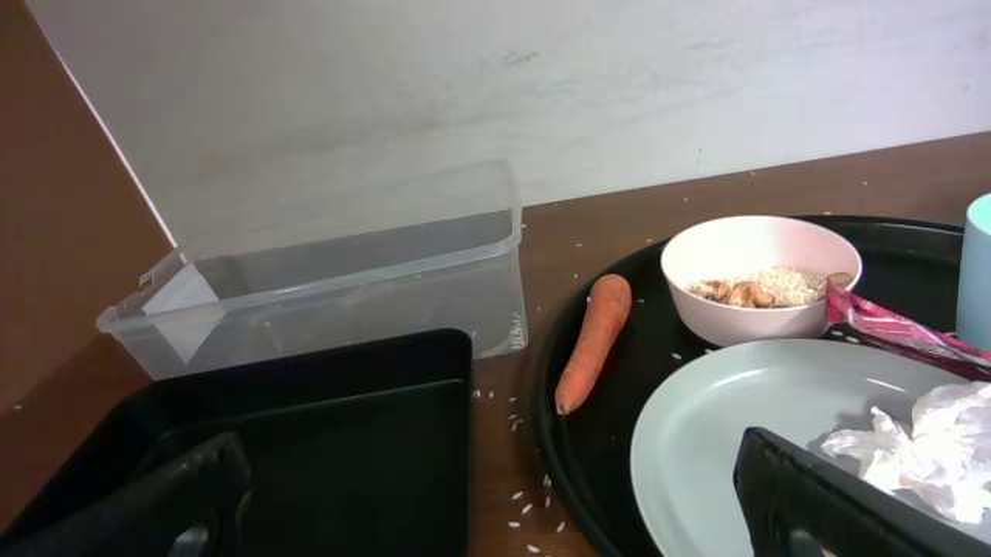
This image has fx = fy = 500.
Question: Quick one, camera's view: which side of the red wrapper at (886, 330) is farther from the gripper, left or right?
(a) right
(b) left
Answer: a

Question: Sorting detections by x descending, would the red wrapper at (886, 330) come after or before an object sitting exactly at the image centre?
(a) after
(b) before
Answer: b

